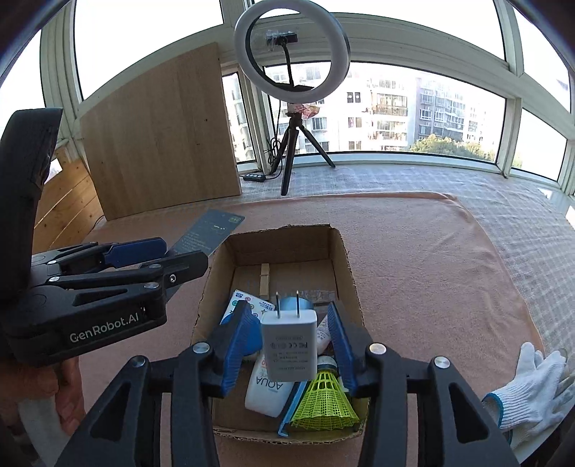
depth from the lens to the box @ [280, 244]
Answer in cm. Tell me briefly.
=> 32.6 cm from the camera.
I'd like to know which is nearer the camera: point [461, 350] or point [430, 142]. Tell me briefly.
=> Point [461, 350], I think.
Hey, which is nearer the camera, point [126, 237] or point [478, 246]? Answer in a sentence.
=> That's point [478, 246].
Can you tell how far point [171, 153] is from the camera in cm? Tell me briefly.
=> 48.5 cm, roughly.
